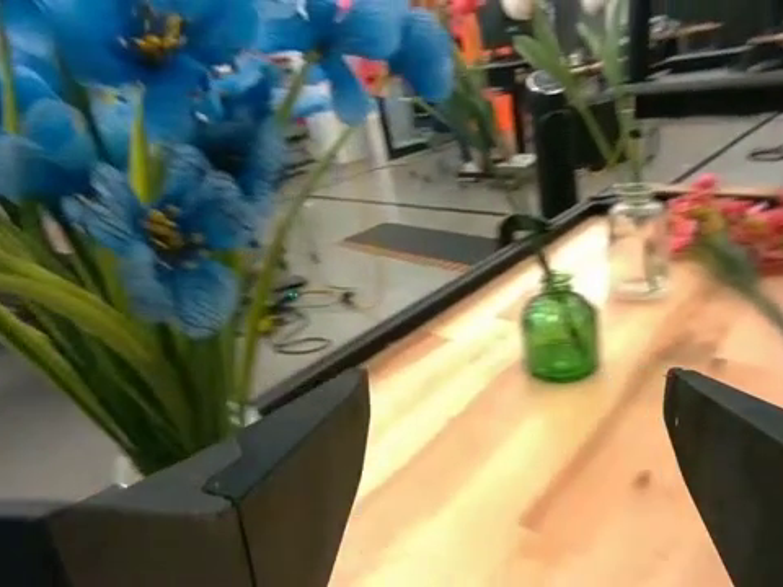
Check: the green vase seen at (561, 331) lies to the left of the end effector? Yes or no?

no

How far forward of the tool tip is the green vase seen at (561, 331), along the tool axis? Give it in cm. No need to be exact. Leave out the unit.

29

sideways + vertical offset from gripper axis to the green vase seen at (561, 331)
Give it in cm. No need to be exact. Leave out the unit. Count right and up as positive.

(6, -11)

